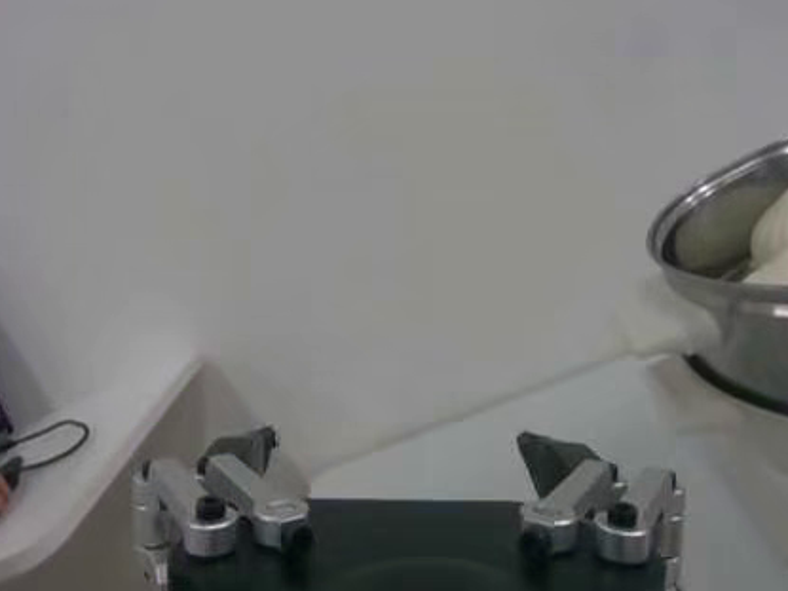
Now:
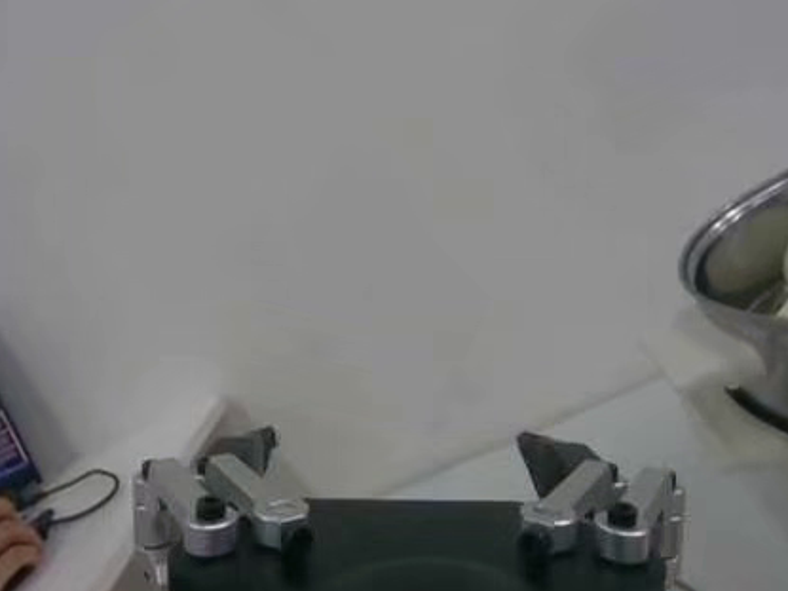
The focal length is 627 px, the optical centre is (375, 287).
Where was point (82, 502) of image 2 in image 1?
[51, 450]
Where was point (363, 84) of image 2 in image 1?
[350, 46]
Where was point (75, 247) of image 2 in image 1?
[52, 198]
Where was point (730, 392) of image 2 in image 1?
[687, 359]
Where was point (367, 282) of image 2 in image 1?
[346, 246]
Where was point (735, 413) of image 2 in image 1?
[692, 380]
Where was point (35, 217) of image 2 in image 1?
[12, 165]
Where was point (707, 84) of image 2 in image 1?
[692, 64]
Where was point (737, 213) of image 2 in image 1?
[709, 189]
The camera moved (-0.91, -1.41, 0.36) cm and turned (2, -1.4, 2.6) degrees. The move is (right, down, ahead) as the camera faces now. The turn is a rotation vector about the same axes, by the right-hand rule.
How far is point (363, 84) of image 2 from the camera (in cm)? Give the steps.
Same point in image 1: (350, 46)
Lens distortion: small
With the camera's turn undone = (350, 46) rotated by (-2, 1.4, -2.6) degrees = (355, 72)
Parallax in y = 72 - 84 = -12 px
Pixels from centre = 72 - 287 = -215 px
Depth = (focal length * move down - pixels from centre * move ahead) / parallax = (627 * (-1.41) - (-215) * 0.36) / (-12) = (-884.07 - (-77.4)) / (-12) = -806.67 / (-12) = 67.2 cm
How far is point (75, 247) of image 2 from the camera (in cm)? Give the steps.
Same point in image 1: (52, 198)
Lens distortion: small
With the camera's turn undone = (52, 198) rotated by (-2, 1.4, -2.6) degrees = (69, 235)
Parallax in y = 235 - 247 = -12 px
Pixels from centre = 235 - 287 = -52 px
Depth = (focal length * move down - pixels from centre * move ahead) / parallax = (627 * (-1.41) - (-52) * 0.36) / (-12) = (-884.07 - (-18.72)) / (-12) = -865.35 / (-12) = 72.1 cm
